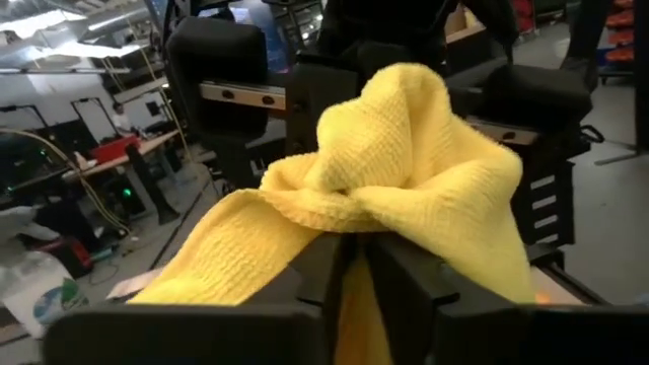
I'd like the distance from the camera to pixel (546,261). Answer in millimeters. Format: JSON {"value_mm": 410}
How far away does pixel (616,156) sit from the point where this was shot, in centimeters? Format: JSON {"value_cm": 210.3}
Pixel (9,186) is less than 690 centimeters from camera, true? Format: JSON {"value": true}
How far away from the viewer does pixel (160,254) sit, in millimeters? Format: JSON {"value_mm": 3072}
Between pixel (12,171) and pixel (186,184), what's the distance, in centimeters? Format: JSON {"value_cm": 192.7}
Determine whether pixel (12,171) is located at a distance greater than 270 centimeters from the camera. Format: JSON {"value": true}
